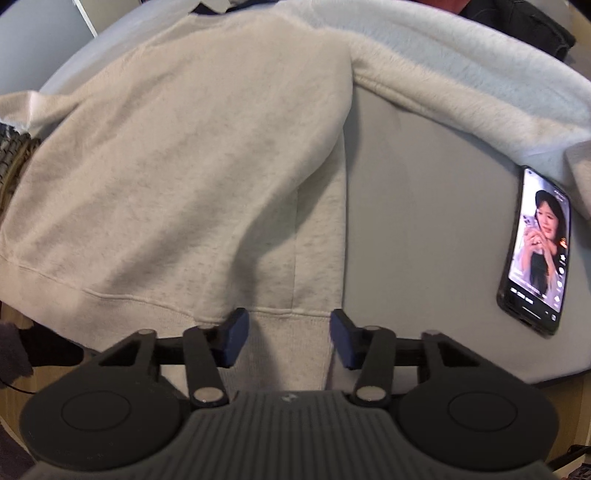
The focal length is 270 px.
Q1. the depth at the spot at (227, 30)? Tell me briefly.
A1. The spot at (227, 30) sits about 0.353 meters away.

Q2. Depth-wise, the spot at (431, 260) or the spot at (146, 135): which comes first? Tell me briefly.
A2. Should be the spot at (431, 260).

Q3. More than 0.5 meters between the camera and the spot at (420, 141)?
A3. no

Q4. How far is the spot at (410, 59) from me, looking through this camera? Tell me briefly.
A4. Roughly 0.246 meters.

